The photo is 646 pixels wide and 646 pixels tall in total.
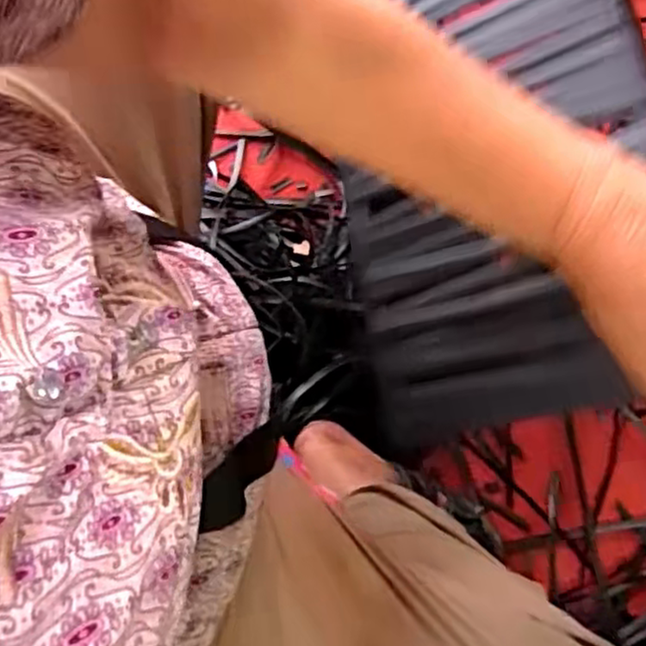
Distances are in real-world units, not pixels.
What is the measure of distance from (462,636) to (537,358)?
0.19 m

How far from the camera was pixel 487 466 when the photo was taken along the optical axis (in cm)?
84.2

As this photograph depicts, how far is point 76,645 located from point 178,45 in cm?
21.7

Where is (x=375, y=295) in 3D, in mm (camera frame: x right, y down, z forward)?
(31, -20, 403)

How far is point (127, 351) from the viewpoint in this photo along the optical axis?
0.29m

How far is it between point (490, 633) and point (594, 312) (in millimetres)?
253

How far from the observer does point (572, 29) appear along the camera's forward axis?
341 millimetres

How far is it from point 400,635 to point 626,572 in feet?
1.60

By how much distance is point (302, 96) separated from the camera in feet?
0.95

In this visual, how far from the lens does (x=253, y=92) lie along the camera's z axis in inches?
11.49

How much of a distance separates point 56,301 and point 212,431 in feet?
0.49

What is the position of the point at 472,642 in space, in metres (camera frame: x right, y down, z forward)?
(0.089, 0.176, 0.452)

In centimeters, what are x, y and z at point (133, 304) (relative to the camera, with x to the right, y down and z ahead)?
(-7.9, -1.2, 29.8)

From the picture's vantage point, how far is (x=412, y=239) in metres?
0.39

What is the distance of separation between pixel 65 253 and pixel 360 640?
0.29 metres

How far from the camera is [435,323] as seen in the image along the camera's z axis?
382 mm

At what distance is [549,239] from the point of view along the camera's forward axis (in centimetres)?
29.1

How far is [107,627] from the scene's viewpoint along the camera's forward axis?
9.94 inches
